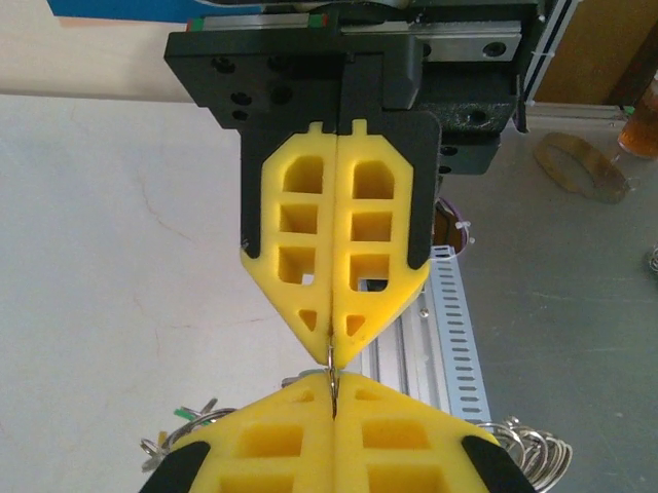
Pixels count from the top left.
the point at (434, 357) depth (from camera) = 17.3in
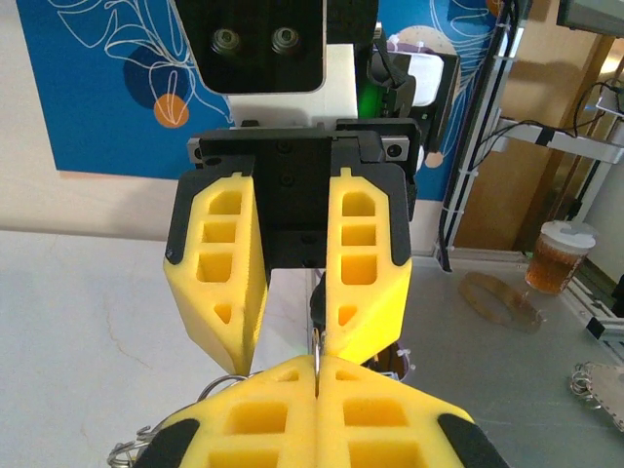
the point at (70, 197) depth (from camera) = 30.2in
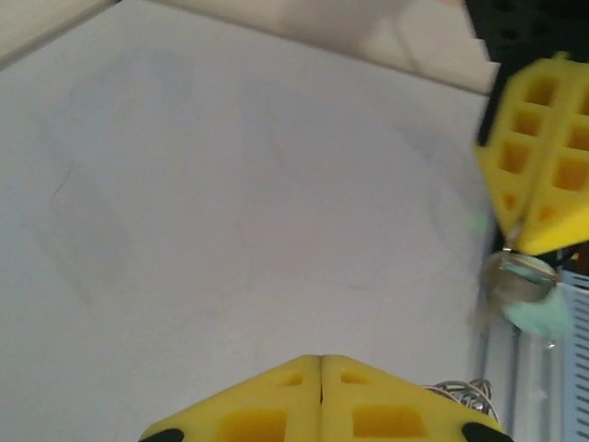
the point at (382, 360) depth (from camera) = 16.1in
